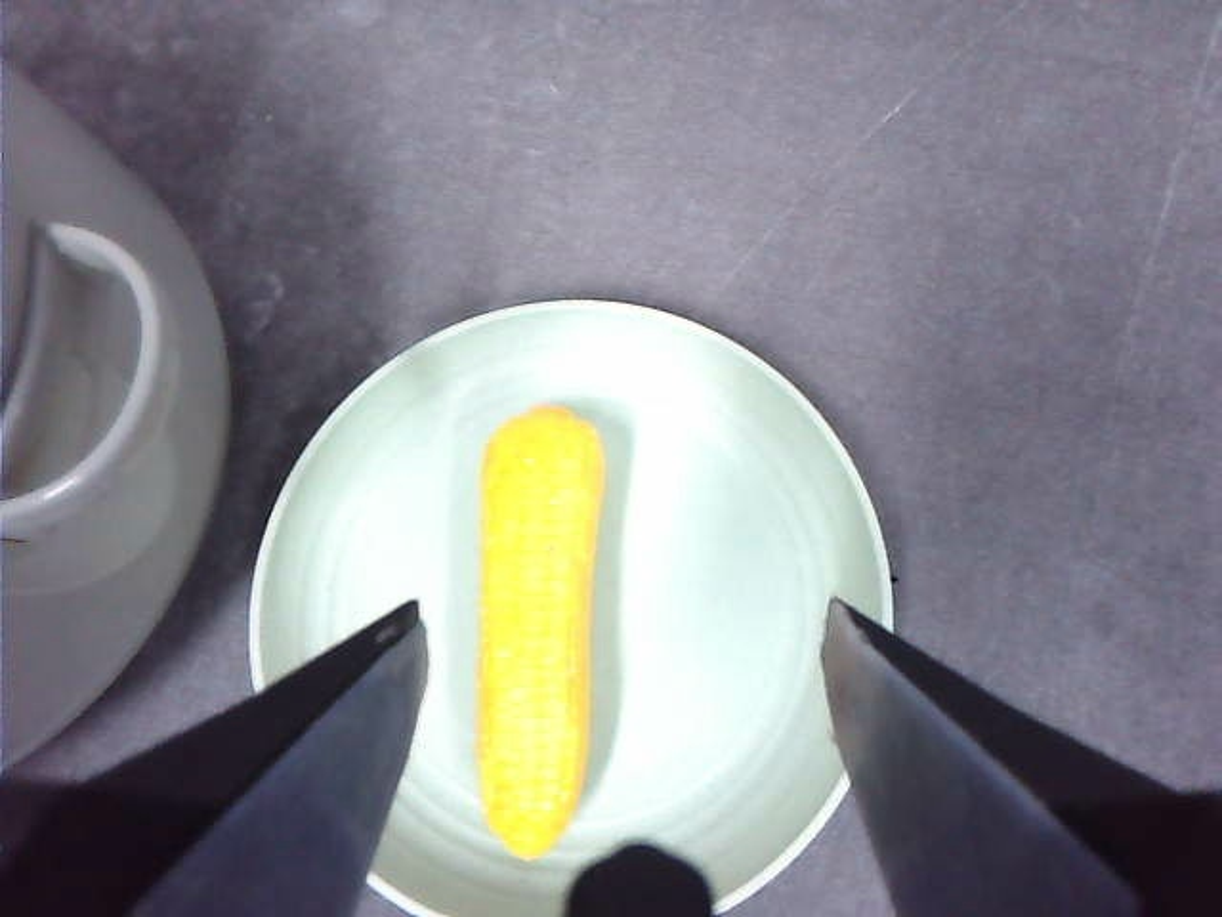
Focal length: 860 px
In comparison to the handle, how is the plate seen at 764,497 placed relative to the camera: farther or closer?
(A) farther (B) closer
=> A
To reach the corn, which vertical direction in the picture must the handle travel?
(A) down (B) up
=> A
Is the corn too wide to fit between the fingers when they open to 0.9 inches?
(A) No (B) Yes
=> B
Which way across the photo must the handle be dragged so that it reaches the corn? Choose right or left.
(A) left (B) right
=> B
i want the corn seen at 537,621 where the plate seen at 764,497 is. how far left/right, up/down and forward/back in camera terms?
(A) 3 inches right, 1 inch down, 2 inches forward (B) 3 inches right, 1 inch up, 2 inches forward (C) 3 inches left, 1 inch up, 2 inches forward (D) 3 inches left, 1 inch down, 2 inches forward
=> B
